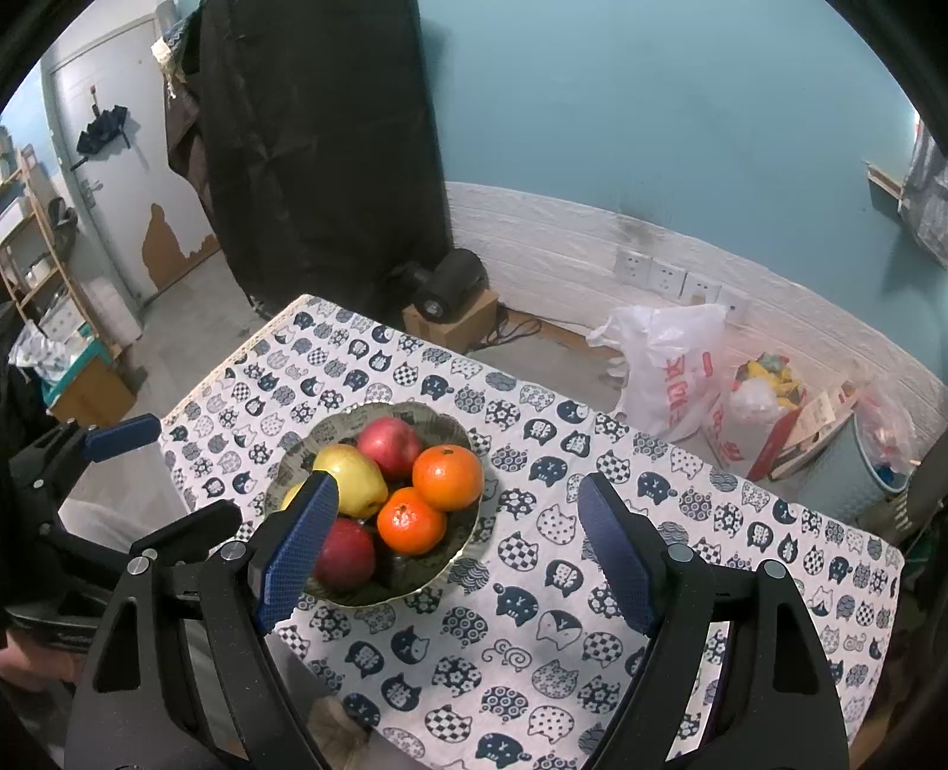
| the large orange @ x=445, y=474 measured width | 6.2 cm |
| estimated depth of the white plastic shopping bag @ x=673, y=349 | 65.4 cm |
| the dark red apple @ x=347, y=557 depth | 29.1 cm |
